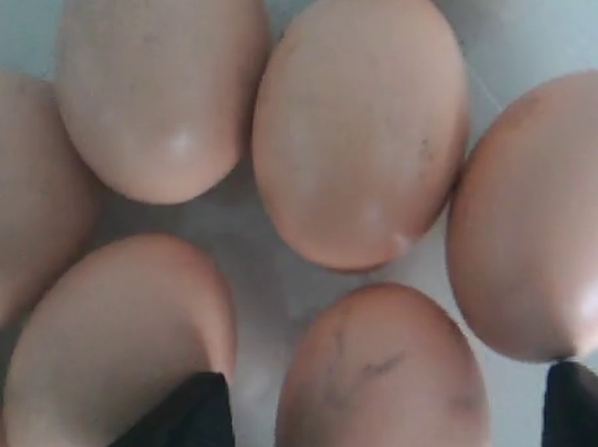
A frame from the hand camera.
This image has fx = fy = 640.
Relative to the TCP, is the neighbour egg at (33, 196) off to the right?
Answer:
No.
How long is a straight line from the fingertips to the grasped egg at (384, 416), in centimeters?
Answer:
1.3 centimeters.
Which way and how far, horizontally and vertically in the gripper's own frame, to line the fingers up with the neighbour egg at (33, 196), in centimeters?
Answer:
Left by 6.7 centimeters / up by 3.7 centimeters.
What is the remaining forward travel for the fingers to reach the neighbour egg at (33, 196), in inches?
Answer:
0.7 inches.
